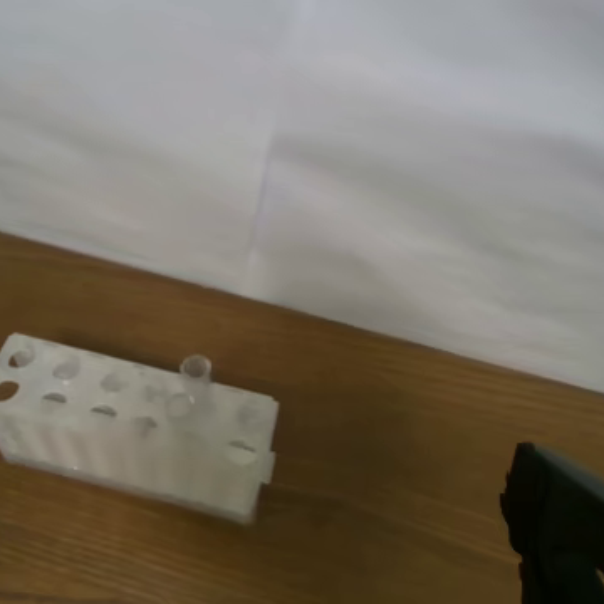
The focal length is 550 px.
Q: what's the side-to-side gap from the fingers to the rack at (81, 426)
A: 9.6cm left or so.
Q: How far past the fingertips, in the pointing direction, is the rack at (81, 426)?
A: Still 17.9cm.
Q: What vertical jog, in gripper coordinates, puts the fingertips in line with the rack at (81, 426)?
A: Go 14.4cm down.
